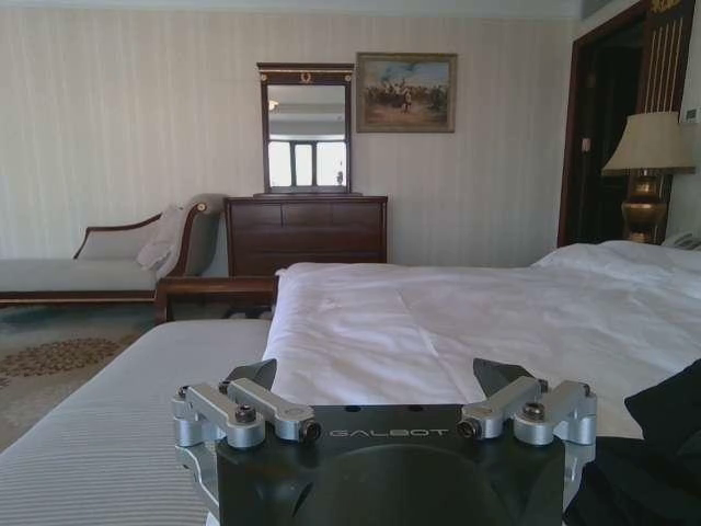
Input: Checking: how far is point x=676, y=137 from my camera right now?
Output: 223 centimeters
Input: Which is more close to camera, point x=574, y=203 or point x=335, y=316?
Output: Point x=335, y=316
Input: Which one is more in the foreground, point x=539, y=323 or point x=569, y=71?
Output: Point x=539, y=323
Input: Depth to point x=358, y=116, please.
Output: 346 centimeters
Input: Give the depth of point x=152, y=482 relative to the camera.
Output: 69 centimeters
